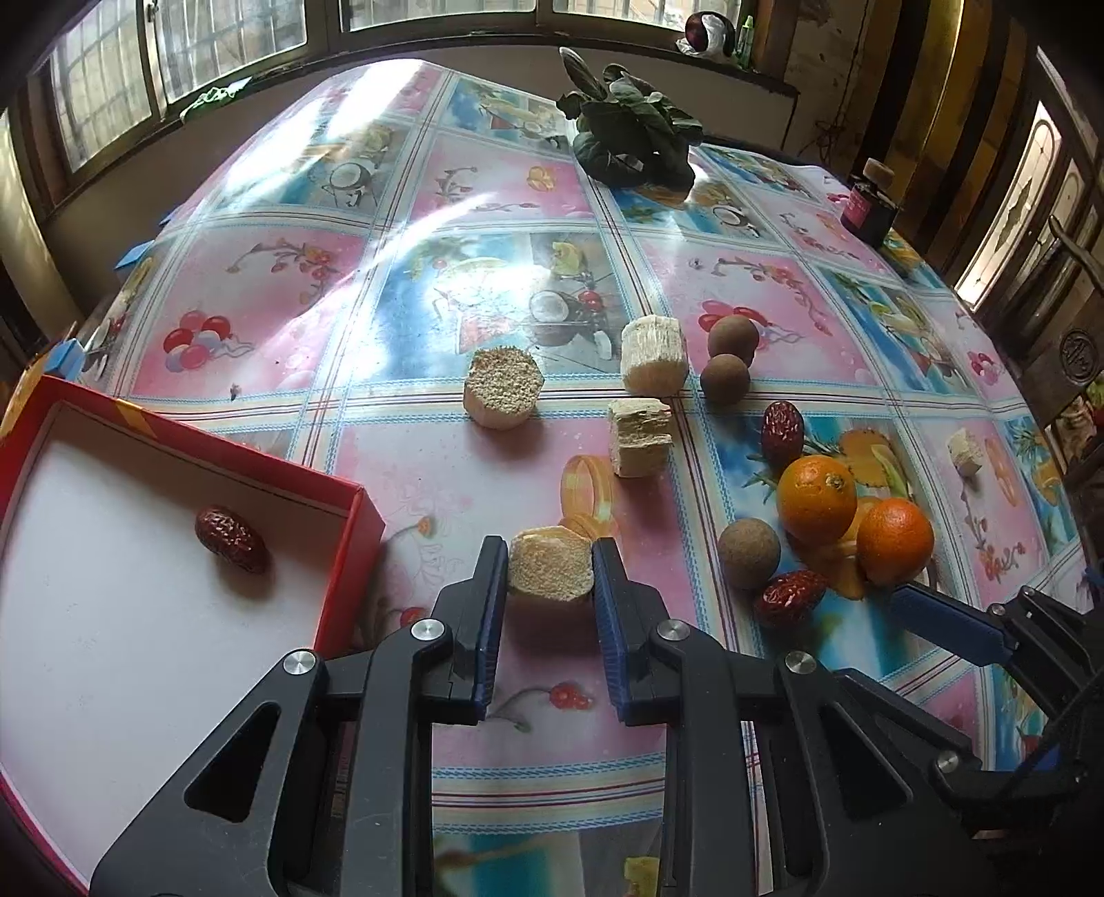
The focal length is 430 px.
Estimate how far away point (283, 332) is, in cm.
18.8
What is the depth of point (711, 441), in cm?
16.3
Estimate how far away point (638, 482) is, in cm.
15.2
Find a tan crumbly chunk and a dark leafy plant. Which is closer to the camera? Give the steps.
Tan crumbly chunk: at (550, 559), depth ≈ 11.8 cm
Dark leafy plant: at (634, 138), depth ≈ 27.9 cm
Depths: 11.8 < 27.9
Closer: tan crumbly chunk
